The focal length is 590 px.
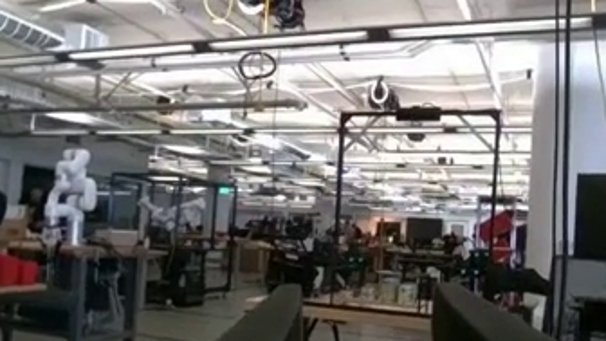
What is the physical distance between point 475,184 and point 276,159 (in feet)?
5.73

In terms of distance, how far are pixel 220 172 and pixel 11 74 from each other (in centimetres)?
195.8

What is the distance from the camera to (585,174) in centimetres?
270.9

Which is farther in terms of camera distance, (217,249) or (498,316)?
(217,249)

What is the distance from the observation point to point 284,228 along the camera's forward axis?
17.041 feet

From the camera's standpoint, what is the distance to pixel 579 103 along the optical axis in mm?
3816

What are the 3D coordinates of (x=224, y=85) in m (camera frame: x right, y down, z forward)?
(-0.698, -0.750, 5.278)

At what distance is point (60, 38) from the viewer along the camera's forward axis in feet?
15.19

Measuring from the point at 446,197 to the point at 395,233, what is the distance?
1.777ft

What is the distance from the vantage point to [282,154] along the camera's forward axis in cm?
530.2

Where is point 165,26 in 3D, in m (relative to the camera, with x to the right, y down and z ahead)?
(-1.115, -1.162, 4.806)

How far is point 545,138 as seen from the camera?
151.70 inches

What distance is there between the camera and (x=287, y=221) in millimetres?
5177

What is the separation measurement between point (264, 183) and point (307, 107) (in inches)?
30.93

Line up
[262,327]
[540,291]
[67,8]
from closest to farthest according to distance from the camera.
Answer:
[262,327] < [540,291] < [67,8]

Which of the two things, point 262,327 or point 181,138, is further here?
point 181,138

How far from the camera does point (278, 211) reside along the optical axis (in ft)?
17.37

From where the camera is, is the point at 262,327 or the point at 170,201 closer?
the point at 262,327

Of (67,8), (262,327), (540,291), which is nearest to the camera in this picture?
(262,327)

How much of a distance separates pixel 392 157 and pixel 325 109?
80.5cm

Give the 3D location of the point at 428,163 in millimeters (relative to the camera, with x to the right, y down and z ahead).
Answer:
(1032, -53, 4793)

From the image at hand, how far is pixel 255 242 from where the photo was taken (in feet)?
17.03

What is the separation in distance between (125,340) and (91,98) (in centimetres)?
240.6
